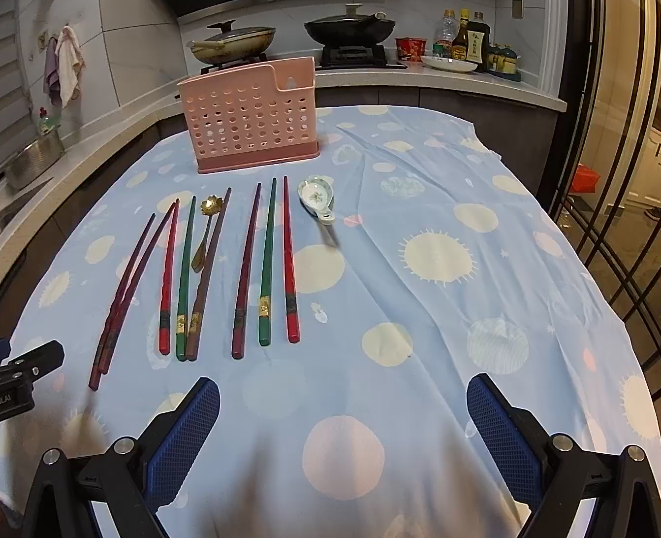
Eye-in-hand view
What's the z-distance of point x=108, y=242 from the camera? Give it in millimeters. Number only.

313

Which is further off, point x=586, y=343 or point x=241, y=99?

point x=241, y=99

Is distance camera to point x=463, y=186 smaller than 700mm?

yes

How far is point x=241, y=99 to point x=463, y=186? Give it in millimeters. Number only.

302

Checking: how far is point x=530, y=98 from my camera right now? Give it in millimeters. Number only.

692

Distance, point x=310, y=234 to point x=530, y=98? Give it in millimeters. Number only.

911

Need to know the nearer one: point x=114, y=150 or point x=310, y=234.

point x=310, y=234

